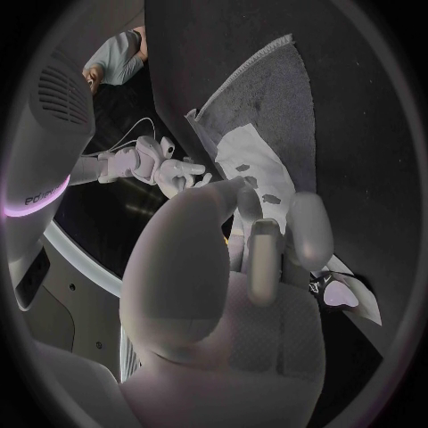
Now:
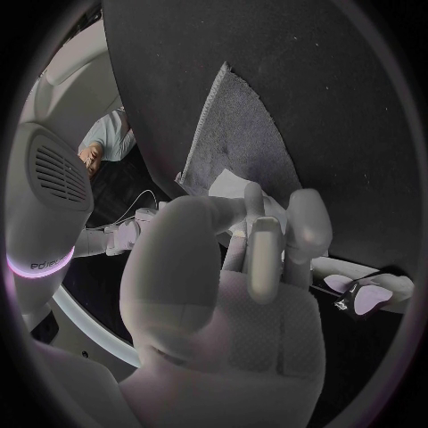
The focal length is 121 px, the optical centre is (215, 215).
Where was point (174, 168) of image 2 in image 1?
[189, 102]
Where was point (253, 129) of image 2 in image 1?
[293, 102]
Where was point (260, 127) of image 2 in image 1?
[300, 104]
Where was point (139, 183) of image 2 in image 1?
[138, 112]
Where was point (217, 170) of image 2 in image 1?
[240, 121]
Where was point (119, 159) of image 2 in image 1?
[120, 83]
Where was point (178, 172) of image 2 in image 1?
[193, 108]
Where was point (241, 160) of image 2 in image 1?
[271, 121]
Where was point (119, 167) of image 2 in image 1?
[120, 92]
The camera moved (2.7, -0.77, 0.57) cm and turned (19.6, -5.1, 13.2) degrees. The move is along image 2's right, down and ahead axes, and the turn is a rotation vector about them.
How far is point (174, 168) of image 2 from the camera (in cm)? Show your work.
In image 1: (189, 102)
Lens distortion: too large to triangulate
Estimated depth ≈ 27.6 cm
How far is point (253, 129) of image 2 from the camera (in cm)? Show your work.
In image 1: (293, 102)
Lens distortion: too large to triangulate
Estimated depth ≈ 8.8 cm
